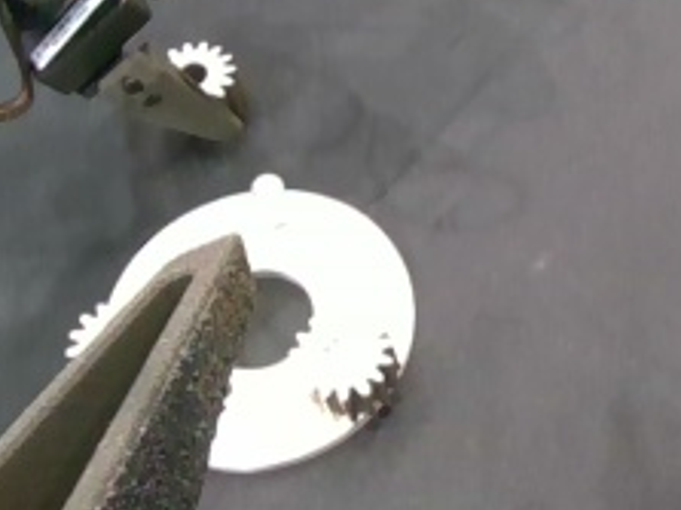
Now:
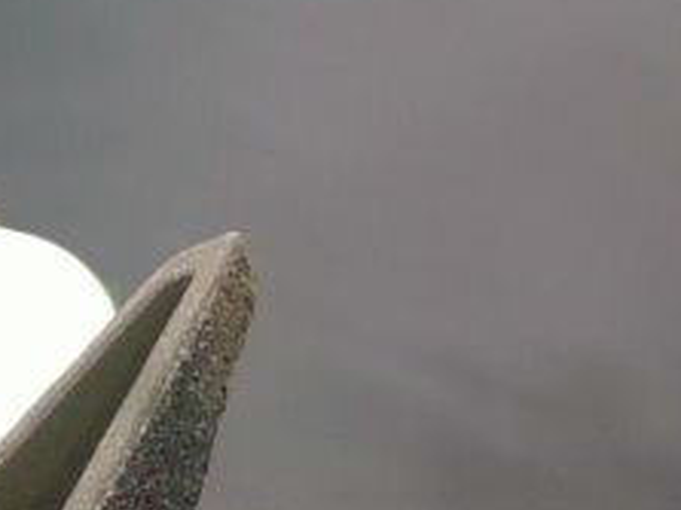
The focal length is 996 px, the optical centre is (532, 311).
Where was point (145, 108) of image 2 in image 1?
[494, 122]
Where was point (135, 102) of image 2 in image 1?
[487, 116]
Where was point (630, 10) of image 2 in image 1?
out of view
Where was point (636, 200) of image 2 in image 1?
out of view
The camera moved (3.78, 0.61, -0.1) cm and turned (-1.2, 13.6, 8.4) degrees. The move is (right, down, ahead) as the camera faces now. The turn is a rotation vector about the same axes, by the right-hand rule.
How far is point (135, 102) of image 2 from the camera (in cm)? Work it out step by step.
Same point in image 1: (487, 116)
Lens distortion: small
With the camera's turn undone = (487, 116) rotated by (1.2, -13.6, -8.4) degrees = (211, 112)
Shift in x = 211 − 135 = 76 px
Pixels from centre = 211 − 532 = -321 px
Depth = (focal length × move right − pixels from centre × move ahead) ÷ shift = (996 × 3.78 − (-321) × (-0.1)) ÷ 76 = (3764.88 − 32.1) ÷ 76 = 3732.78 ÷ 76 = 49.1 cm
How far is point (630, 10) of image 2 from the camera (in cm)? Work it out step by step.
Same point in image 1: out of view, so can't triangulate
Depth by eye ≈ 55.9 cm
